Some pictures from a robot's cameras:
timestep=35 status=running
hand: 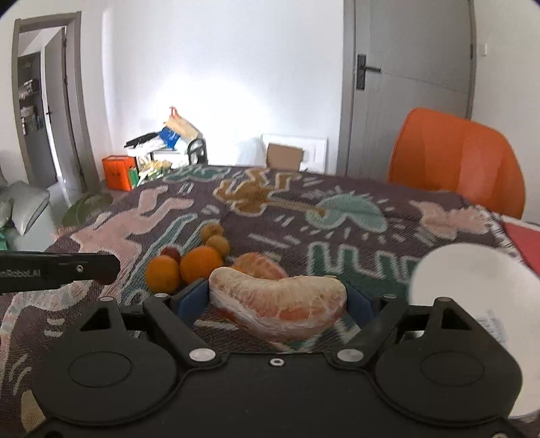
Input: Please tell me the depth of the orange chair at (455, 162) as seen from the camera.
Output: 60.0 cm
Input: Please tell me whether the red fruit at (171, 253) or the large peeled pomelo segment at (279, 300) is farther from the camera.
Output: The red fruit
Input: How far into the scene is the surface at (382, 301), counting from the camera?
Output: 9.4 cm
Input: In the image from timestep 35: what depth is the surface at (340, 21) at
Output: 117.0 cm
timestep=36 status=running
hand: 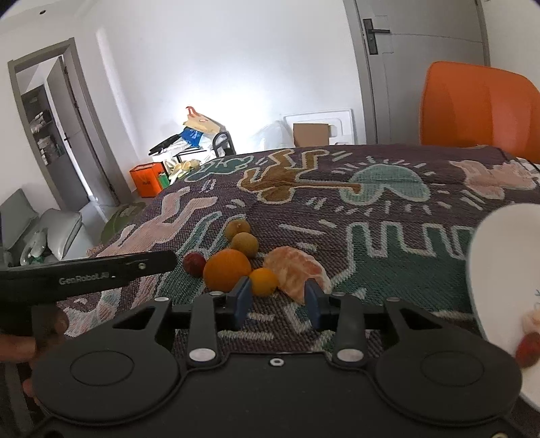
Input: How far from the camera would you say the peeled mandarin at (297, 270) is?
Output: 20.6 cm
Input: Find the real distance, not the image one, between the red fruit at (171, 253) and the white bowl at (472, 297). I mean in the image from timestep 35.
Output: 33.2 cm
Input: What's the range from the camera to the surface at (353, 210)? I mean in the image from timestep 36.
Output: 28.0 cm
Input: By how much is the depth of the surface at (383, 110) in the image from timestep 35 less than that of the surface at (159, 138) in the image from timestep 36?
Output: 76.0 cm
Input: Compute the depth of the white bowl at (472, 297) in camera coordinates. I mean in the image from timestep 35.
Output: 20.2 cm
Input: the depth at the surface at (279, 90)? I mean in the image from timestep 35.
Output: 153.4 cm
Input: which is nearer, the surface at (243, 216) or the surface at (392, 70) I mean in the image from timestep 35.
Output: The surface at (243, 216)
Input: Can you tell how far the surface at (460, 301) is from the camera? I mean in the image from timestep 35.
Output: 20.0 cm
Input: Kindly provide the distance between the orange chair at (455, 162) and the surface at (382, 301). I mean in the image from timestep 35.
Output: 73.7 cm
